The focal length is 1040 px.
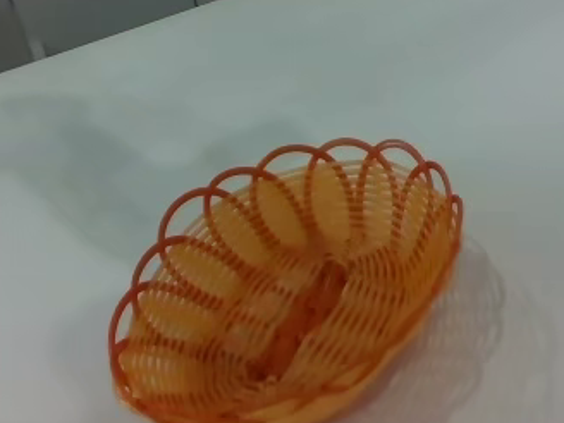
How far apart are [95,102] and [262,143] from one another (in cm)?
14.3

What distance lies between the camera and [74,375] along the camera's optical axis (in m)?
0.496

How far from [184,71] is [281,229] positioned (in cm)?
26.6

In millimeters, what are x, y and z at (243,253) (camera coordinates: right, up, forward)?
(-19, -20, 503)

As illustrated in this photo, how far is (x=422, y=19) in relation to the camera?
2.454 ft

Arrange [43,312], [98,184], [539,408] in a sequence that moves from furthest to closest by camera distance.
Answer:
[98,184]
[43,312]
[539,408]

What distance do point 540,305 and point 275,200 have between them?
0.437 ft

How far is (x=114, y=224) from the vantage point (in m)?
0.594

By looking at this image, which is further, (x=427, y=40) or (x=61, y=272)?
(x=427, y=40)

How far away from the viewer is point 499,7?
2.445 feet

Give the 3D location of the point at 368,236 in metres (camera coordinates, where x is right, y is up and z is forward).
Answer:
(0.042, -0.012, 0.500)

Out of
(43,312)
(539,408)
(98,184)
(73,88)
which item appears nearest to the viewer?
(539,408)

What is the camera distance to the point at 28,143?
0.684 metres

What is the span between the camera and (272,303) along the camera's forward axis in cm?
48.5

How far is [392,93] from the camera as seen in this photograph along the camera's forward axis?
2.194ft

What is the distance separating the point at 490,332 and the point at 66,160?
30.8cm

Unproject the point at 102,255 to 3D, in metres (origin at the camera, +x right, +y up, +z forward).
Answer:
(-0.098, -0.024, 0.571)

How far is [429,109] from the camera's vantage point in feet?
2.119

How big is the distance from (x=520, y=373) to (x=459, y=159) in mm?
173

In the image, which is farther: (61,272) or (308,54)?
(308,54)

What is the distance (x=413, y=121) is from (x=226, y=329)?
221 millimetres

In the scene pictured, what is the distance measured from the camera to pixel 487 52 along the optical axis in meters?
0.693

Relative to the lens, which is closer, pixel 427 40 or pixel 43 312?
pixel 43 312
